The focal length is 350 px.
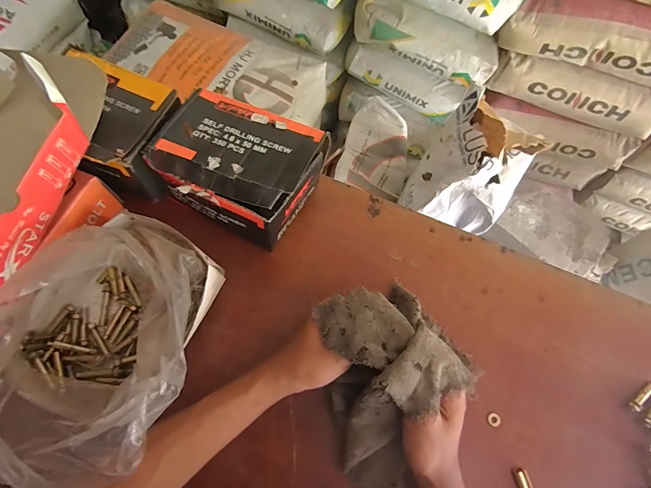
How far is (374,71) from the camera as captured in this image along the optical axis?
0.938m

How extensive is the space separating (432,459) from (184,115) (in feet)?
1.415

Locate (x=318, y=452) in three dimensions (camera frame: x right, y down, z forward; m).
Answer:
(-0.009, 0.222, 0.363)

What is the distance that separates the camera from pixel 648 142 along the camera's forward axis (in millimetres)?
933

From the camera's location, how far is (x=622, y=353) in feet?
1.453

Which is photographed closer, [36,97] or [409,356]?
[409,356]

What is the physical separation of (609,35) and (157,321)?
95.8 centimetres

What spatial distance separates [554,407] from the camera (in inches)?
15.90

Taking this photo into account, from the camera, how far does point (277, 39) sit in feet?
3.210

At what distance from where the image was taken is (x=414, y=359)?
0.312 m

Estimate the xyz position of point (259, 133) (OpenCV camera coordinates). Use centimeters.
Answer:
(-7.7, -12.6, 39.5)

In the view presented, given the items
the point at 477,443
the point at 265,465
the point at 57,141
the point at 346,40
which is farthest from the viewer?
the point at 346,40

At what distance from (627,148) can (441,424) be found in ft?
3.267

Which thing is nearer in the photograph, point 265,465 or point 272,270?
point 265,465

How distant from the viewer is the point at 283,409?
375 mm

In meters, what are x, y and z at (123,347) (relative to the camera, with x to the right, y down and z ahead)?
(-0.225, 0.115, 0.367)

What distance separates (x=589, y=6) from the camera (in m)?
0.725

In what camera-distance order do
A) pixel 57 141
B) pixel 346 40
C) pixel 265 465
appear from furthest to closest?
pixel 346 40 → pixel 265 465 → pixel 57 141

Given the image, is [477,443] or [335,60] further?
[335,60]

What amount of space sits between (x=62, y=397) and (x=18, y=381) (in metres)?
0.045

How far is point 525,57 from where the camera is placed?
0.823m

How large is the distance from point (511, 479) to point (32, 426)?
0.466 meters

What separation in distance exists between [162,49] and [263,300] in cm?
74.2
